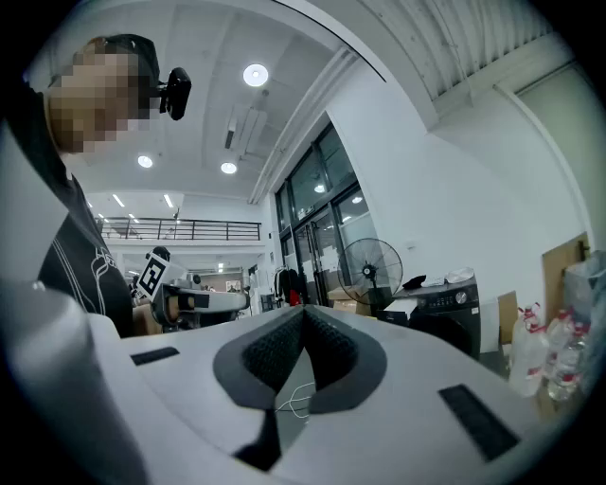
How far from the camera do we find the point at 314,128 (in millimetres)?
3309

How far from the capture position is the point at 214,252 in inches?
198.69

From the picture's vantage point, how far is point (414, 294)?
0.840 meters

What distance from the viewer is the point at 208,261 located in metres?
5.506

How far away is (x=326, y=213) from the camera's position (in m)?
3.303

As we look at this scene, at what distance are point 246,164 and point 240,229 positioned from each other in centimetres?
263.7

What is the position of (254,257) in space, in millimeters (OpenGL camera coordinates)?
(-2170, -802, -5973)

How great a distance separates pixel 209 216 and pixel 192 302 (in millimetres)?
6449

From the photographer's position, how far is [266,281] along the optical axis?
5.292m

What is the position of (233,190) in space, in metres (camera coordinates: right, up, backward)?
(-3.218, 2.173, -5.930)

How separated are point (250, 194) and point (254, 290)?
4.305 metres

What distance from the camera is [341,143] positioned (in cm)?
299.3

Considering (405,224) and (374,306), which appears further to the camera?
(374,306)

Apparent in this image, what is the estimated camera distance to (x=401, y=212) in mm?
1611

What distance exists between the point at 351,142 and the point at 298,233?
9.232 ft

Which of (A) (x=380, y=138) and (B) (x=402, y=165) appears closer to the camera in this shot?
(B) (x=402, y=165)

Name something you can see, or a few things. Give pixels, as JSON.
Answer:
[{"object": "machine", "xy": [443, 314]}]

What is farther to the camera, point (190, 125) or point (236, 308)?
point (190, 125)
